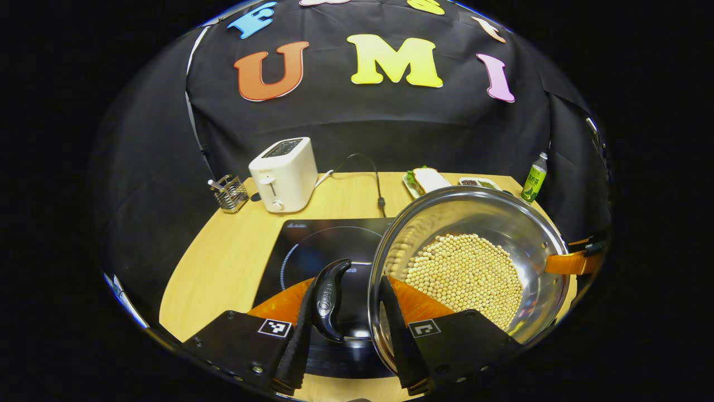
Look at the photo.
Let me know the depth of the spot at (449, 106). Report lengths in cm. About 49.1cm.
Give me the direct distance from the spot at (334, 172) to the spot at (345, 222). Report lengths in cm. About 37.0cm.
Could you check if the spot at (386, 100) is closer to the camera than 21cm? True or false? False.
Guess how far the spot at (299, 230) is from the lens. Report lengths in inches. About 12.7in.
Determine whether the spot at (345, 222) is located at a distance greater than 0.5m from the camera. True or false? False.
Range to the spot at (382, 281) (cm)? About 12.5cm.
